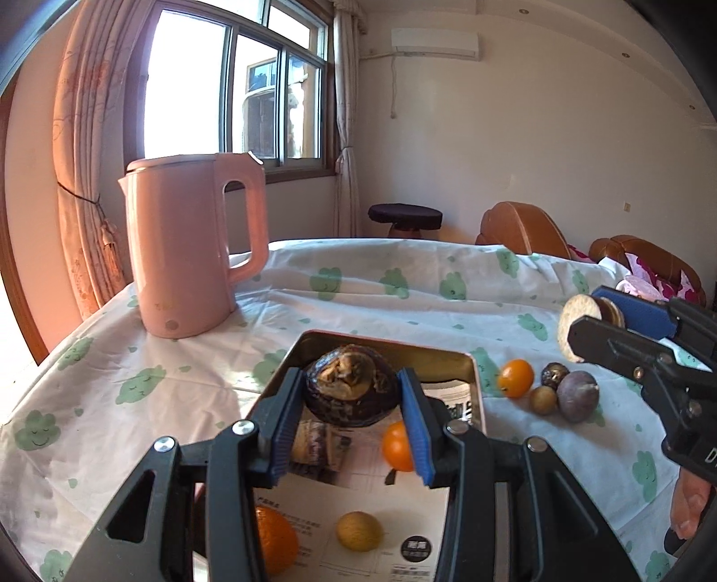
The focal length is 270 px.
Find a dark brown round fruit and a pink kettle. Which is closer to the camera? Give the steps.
Dark brown round fruit: pixel (352, 387), depth: about 10.0 cm
Pink kettle: pixel (185, 280), depth: about 27.2 cm
Compare the depths: 10.0 < 27.2
Closer: dark brown round fruit
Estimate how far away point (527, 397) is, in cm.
21.4
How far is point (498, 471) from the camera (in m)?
0.061
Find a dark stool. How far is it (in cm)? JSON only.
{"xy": [407, 219], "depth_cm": 191.7}
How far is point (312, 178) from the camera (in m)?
1.853
